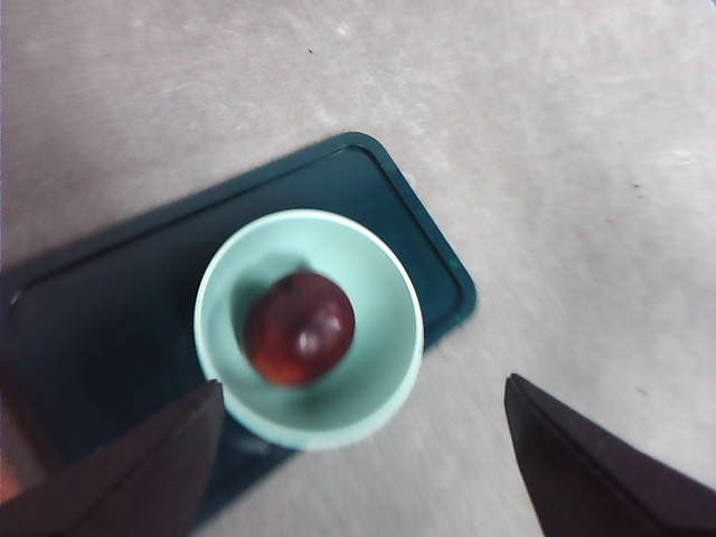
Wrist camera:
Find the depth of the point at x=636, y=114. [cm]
52.7 centimetres.
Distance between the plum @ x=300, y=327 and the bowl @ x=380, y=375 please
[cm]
5.7 centimetres.
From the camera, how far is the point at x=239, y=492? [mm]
274 millimetres.
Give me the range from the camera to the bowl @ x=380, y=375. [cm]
28.8 centimetres.
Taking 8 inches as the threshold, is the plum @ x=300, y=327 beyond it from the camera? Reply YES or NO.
YES.
